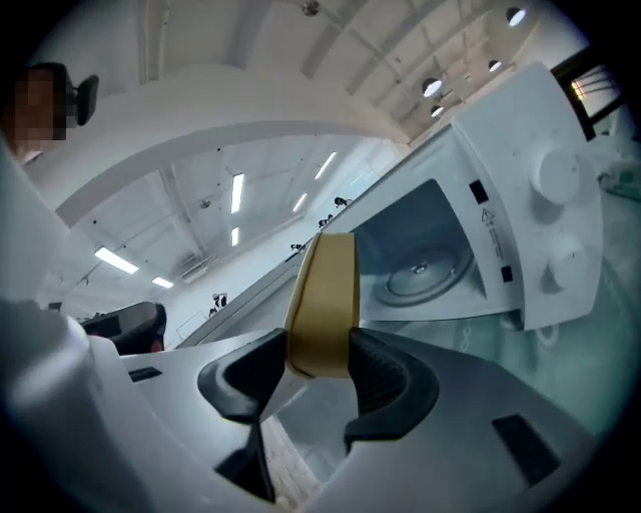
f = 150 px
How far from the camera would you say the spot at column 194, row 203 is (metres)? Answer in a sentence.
Seen from the camera, the spot at column 194, row 203 lies at a depth of 3.07 m.

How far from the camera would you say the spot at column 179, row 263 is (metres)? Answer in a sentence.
Seen from the camera, the spot at column 179, row 263 lies at a depth of 4.22 m.

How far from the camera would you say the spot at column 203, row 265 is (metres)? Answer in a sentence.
Seen from the camera, the spot at column 203, row 265 lies at a depth of 4.85 m.

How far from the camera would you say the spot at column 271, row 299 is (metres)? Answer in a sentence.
Seen from the camera, the spot at column 271, row 299 lies at a depth of 0.31 m.

